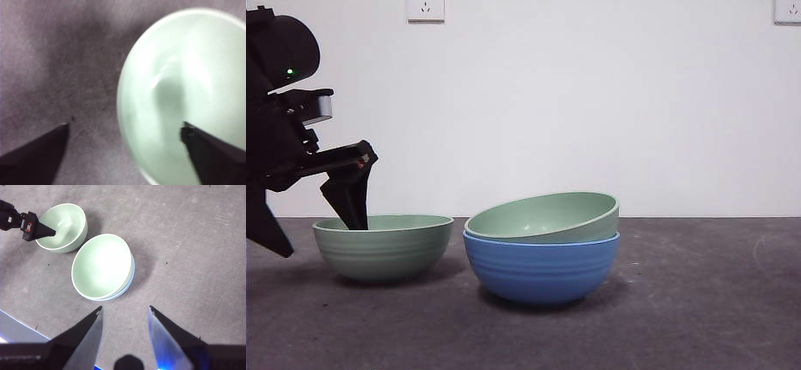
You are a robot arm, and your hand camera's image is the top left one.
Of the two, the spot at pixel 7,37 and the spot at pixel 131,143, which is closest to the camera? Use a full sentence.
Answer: In this photo, of the spot at pixel 7,37 and the spot at pixel 131,143, the one closer to the camera is the spot at pixel 131,143.
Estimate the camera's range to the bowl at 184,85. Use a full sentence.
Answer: The bowl at 184,85 appears at a camera distance of 18.4 cm.
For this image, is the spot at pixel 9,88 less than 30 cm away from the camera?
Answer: Yes
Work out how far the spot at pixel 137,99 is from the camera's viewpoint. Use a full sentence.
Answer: The distance between the lens and the spot at pixel 137,99 is 16.7 cm.
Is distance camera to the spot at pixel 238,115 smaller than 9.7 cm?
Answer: No
